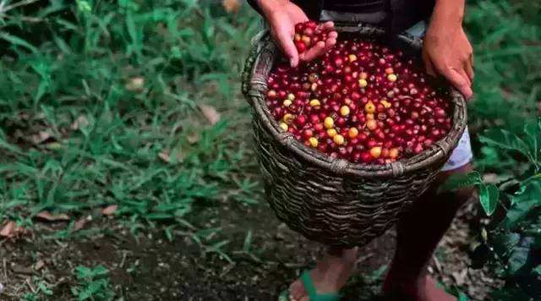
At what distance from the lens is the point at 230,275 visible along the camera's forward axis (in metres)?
3.08

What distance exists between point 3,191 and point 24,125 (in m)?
0.44

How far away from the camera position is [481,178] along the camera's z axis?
2119mm

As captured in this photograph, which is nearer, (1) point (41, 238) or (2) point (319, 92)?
(2) point (319, 92)

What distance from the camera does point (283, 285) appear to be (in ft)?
10.1

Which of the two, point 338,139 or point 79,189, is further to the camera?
point 79,189

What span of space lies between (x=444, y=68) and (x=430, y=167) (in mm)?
371

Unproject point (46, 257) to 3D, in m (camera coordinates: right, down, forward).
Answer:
(-0.95, 0.45, 3.00)

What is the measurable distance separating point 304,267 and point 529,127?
1.35 m

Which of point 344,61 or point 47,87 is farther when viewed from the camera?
point 47,87

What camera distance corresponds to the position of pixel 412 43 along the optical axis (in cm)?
244

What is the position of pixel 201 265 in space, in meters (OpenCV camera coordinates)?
(-0.30, 0.50, 3.09)

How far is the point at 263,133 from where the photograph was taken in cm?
213

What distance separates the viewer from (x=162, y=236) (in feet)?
10.4

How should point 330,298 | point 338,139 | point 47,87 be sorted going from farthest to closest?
point 47,87
point 330,298
point 338,139

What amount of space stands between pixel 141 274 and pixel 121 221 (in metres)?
0.29

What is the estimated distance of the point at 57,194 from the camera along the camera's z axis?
10.4 ft

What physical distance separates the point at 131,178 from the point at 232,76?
913mm

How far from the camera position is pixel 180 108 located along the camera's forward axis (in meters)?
3.67

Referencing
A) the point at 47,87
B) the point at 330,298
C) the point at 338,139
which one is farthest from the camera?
the point at 47,87

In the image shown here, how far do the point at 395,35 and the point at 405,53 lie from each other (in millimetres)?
80

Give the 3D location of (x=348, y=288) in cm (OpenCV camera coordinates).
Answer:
(34, 60, 310)

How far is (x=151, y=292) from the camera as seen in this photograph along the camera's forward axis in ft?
9.64
